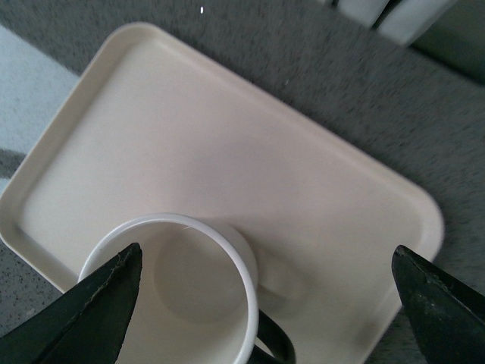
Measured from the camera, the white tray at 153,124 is 25.5 cm away.
